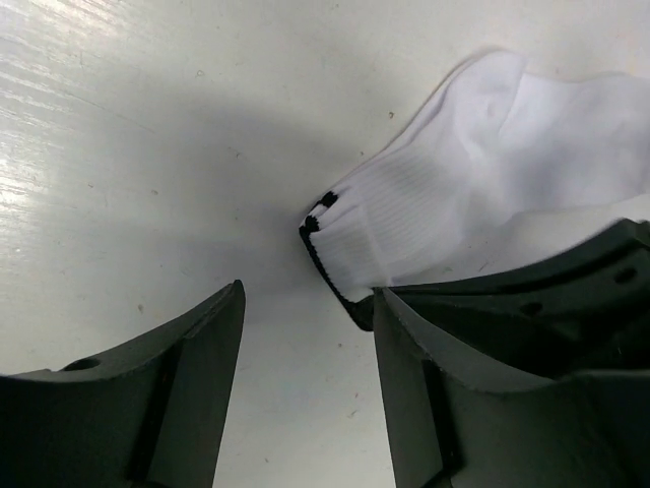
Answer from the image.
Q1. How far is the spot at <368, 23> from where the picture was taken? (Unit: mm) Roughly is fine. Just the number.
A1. 168

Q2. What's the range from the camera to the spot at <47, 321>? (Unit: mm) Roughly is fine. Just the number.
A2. 155

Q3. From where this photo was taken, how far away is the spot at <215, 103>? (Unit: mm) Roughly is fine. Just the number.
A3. 154

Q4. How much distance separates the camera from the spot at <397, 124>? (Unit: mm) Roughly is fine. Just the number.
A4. 192

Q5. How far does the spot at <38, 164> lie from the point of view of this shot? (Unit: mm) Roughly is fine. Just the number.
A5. 136

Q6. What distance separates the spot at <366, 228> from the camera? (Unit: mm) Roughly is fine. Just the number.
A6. 201

